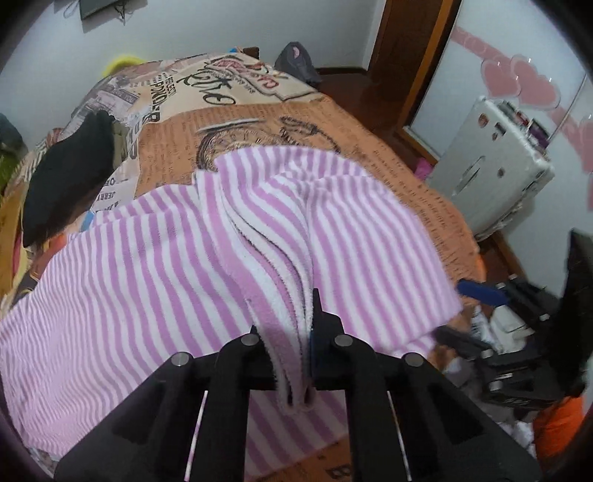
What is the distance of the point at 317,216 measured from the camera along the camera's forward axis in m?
0.184

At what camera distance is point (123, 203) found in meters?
0.219

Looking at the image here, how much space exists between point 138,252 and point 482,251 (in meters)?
1.371

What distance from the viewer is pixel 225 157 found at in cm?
18.2

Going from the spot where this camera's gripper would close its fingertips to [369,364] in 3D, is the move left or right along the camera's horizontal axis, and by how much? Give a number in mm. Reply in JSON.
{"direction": "right", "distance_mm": 25}

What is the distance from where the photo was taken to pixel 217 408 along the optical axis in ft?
0.158

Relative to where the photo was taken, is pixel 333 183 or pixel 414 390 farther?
pixel 333 183

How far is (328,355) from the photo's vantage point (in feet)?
0.256

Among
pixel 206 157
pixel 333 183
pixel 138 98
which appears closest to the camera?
pixel 333 183

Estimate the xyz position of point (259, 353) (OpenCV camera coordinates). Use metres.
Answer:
(-0.014, 0.043, 0.079)

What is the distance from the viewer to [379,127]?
4.409ft

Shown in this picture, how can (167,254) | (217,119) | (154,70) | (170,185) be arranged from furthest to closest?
(154,70), (217,119), (170,185), (167,254)

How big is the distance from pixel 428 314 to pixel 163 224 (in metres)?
0.219

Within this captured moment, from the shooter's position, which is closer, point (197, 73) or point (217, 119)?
point (217, 119)

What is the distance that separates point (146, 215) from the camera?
0.504 ft

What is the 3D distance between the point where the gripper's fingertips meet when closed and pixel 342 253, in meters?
0.056

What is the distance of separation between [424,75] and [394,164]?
1.100 meters

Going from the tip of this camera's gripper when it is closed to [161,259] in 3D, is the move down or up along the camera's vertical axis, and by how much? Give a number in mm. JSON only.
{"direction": "up", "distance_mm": 20}

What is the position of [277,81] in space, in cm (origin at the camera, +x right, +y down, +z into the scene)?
(-4.4, -35.6, 42.1)

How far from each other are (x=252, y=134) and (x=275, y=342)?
32.4 centimetres

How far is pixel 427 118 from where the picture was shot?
1.079 meters

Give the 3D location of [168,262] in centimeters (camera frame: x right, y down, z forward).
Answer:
(-9.0, 1.6, 14.2)

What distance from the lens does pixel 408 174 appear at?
0.340 metres

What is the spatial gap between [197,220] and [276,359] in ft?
0.400

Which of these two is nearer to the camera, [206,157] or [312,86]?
[206,157]

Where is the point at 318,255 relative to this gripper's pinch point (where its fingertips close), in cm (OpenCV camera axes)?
(1.6, -2.3, 3.2)

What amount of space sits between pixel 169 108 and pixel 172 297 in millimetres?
366
